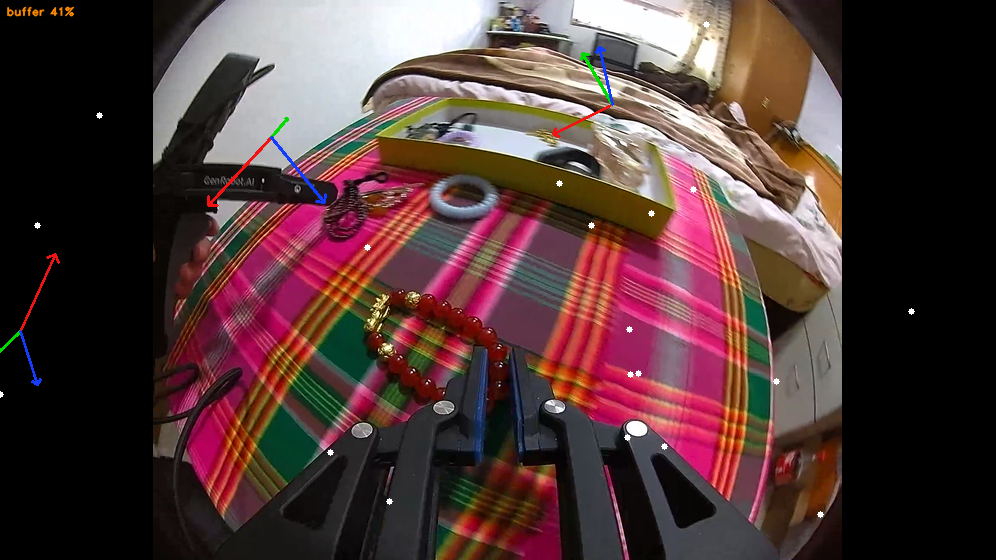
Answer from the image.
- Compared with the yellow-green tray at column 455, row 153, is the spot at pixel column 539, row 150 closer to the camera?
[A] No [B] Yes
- A
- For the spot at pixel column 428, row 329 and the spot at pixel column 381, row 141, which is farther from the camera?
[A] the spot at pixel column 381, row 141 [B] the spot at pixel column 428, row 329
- A
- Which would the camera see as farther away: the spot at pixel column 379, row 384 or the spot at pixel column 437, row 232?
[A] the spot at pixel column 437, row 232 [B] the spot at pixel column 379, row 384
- A
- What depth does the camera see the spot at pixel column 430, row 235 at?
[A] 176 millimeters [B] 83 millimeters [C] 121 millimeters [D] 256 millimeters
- A
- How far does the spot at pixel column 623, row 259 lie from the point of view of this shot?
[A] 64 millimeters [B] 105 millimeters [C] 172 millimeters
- C
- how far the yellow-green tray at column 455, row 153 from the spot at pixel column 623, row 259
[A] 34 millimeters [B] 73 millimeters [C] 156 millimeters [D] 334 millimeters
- C
